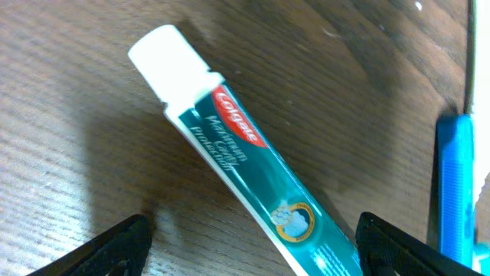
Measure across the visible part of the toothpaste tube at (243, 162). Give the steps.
Physical size ≈ 1.9 cm
Edges: (222, 179), (268, 143)
Apparent size = √((268 - 222)² + (179 - 143)²) = 58 px
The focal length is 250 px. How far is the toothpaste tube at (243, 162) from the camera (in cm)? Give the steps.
Distance = focal length × physical size / apparent size = 250 × 1.9 / 58 = 8.2 cm
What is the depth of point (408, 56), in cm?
10.7
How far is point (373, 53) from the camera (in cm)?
10.4
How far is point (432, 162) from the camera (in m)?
0.118
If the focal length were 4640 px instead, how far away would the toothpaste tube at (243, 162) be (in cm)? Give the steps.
Distance = focal length × physical size / apparent size = 4640 × 1.9 / 58 = 152.0 cm
